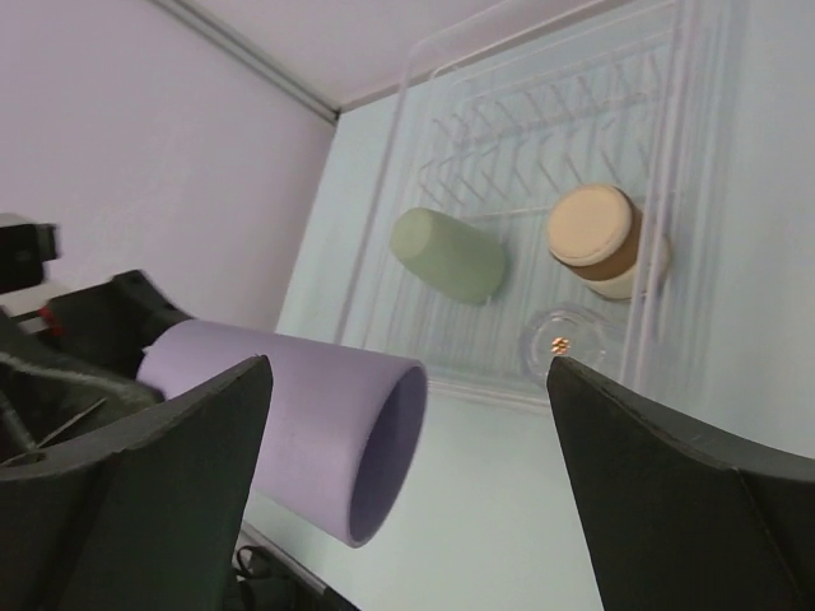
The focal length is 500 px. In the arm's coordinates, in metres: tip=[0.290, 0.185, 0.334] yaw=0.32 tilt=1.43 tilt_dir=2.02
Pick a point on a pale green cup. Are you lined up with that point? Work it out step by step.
Pale green cup: at (448, 255)
Going straight down, the gripper lands at: (718, 482)
Offset right in the image ≈ -0.140 m
Offset up in the image ≈ 0.201 m
Image right, in the arm's axes = (cos(yaw), sin(yaw)) = (cos(0.32), sin(0.32)) = (0.949, 0.315)
Image up, in the arm's axes = (-sin(yaw), cos(yaw)) = (-0.315, 0.949)
Move = offset right * image right + offset up * image up = -0.140 * (0.949, 0.315) + 0.201 * (-0.315, 0.949) = (-0.196, 0.147) m
New position = tip + move = (0.290, 0.185) + (-0.196, 0.147) = (0.094, 0.332) m
Distance to move = sqrt((-0.196)^2 + 0.147^2) = 0.245 m
Lined up (within 0.02 m)? 0.245 >= 0.02, so no
